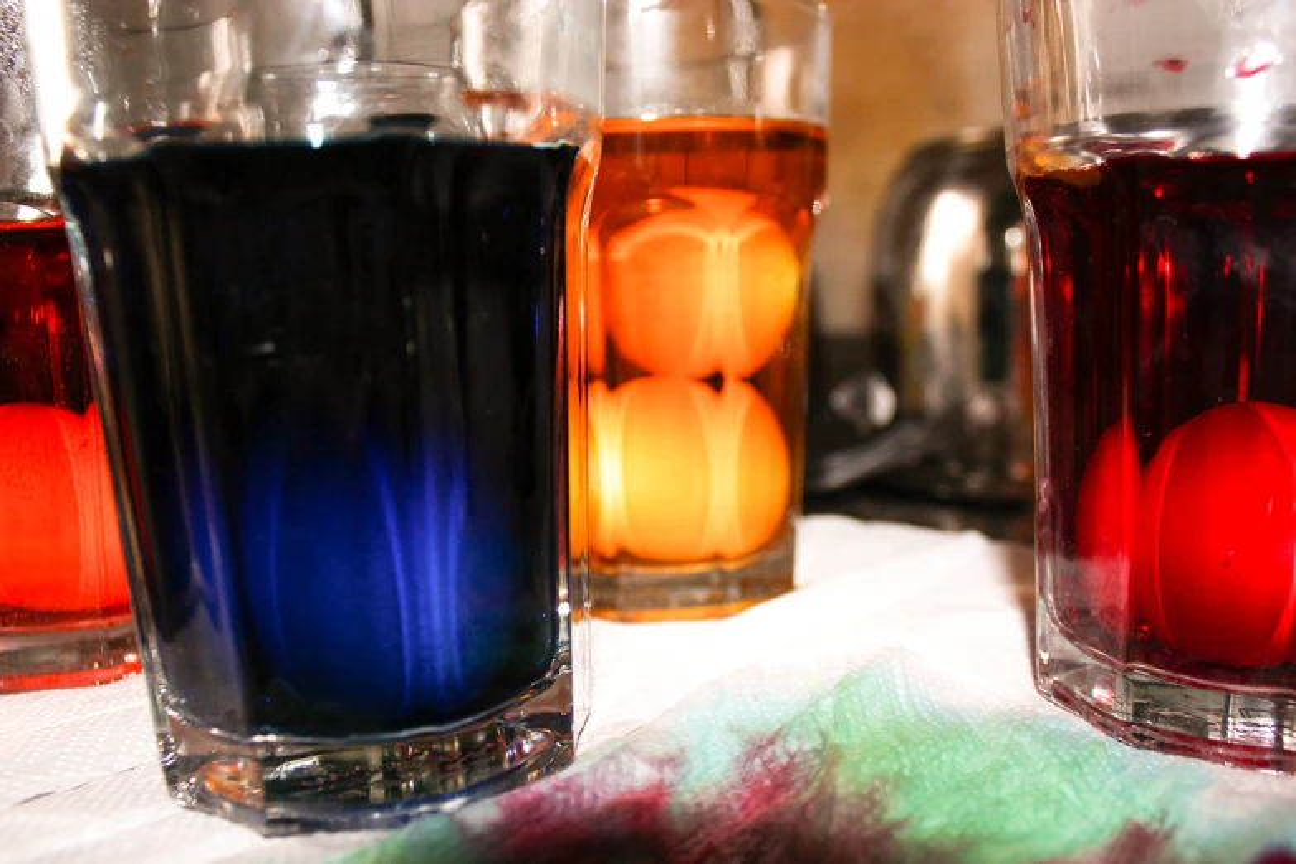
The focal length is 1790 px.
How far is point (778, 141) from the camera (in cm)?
41.7
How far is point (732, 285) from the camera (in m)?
0.417
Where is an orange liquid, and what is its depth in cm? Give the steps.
Location: (699, 336)
Opposite edges: (682, 561), (715, 118)
Apparent span = √((715 − 682)² + (561 − 118)²) = 444 px
Actual span ≈ 10.3 cm
Distance from the camera = focal length × actual span ÷ apparent span = 1790 × 10.3 ÷ 444 = 41.5 cm
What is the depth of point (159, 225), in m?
0.303
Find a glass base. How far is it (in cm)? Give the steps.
Location: (364, 768)
Opposite edges: (169, 785), (573, 745)
Apparent span = √((573 − 169)² + (785 − 745)²) = 406 px
Actual span ≈ 7.0 cm
Distance from the camera = focal length × actual span ÷ apparent span = 1790 × 7.0 ÷ 406 = 30.9 cm
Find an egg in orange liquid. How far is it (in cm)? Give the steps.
Location: (684, 470)
Opposite edges: (590, 459), (790, 484)
Apparent span = √((790 − 590)² + (484 − 459)²) = 202 px
Actual span ≈ 4.7 cm
Distance from the camera = focal length × actual span ÷ apparent span = 1790 × 4.7 ÷ 202 = 41.6 cm
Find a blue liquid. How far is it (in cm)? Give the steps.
Location: (338, 421)
Opposite edges: (303, 143), (378, 729)
Apparent span = √((378 − 303)² + (729 − 143)²) = 591 px
Actual span ≈ 10.2 cm
Distance from the camera = focal length × actual span ÷ apparent span = 1790 × 10.2 ÷ 591 = 30.9 cm
